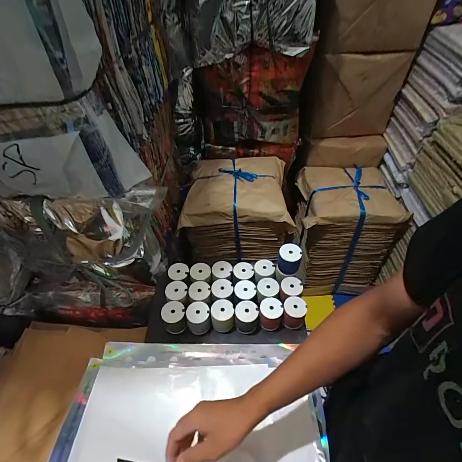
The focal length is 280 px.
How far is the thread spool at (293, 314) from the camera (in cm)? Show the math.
Opposite edges: (295, 296), (295, 329)
True span ~ 8.2 cm
Span in pixels = 329 - 296 = 33 px
Depth = focal length * true span / span in pixels = 280 * 8.2 / 33 = 69.6 cm
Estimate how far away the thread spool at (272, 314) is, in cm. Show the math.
Opposite edges: (271, 297), (271, 331)
True span ~ 8.4 cm
Span in pixels = 331 - 297 = 34 px
Depth = focal length * true span / span in pixels = 280 * 8.4 / 34 = 69.2 cm
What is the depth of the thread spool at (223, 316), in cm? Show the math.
Opposite edges: (222, 299), (222, 333)
True span ~ 8.4 cm
Span in pixels = 333 - 299 = 34 px
Depth = focal length * true span / span in pixels = 280 * 8.4 / 34 = 69.2 cm
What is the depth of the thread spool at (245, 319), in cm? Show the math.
Opposite edges: (246, 300), (246, 334)
True span ~ 8.3 cm
Span in pixels = 334 - 300 = 34 px
Depth = focal length * true span / span in pixels = 280 * 8.3 / 34 = 68.4 cm
